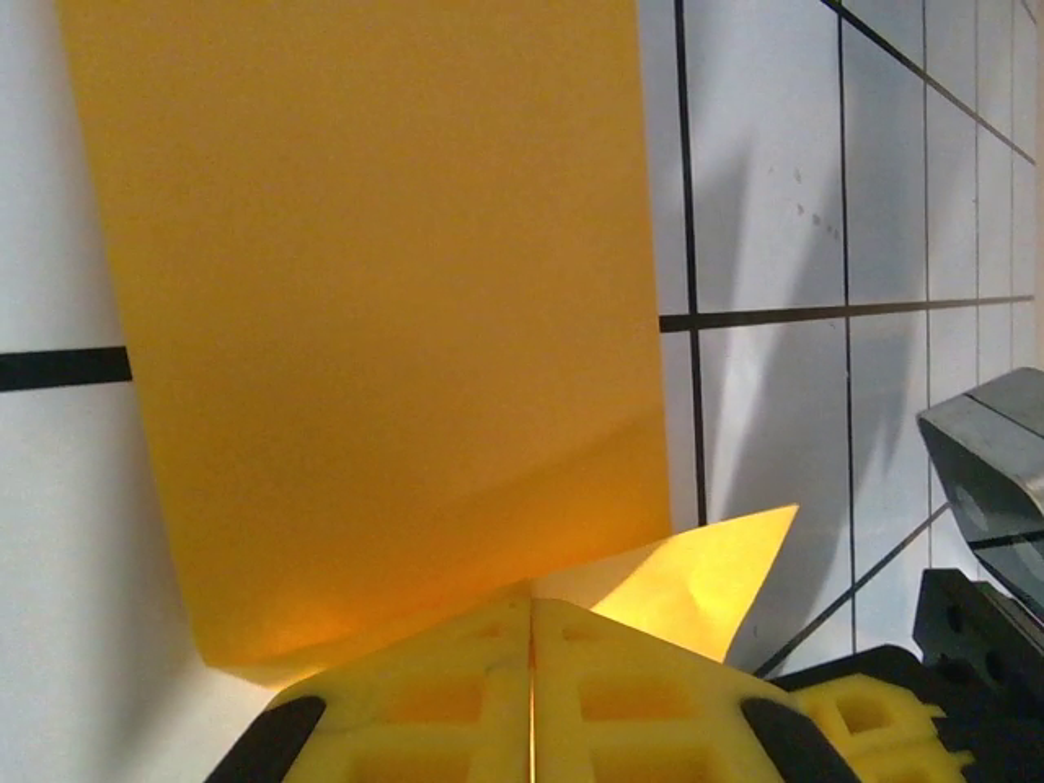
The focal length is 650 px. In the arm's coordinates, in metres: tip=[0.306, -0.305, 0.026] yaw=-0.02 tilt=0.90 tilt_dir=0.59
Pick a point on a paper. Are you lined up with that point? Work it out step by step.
Paper: at (393, 327)
Spot straight below the gripper: (459, 606)
Error right in the image: about -0.013 m
Error up in the image: about 0.044 m
Image right, in the arm's axes = (cos(yaw), sin(yaw)) = (cos(-0.02), sin(-0.02)) = (1.000, -0.020)
Image up, in the arm's axes = (-sin(yaw), cos(yaw)) = (0.020, 1.000)
Move = error right * image right + error up * image up = -0.013 * (1.000, -0.020) + 0.044 * (0.020, 1.000) = (-0.012, 0.044) m
Goal = tip + move = (0.306, -0.305) + (-0.012, 0.044) = (0.294, -0.261) m
Distance to move = sqrt((-0.012)^2 + 0.044^2) = 0.046 m
Lined up (within 0.02 m)? 0.046 >= 0.02, so no
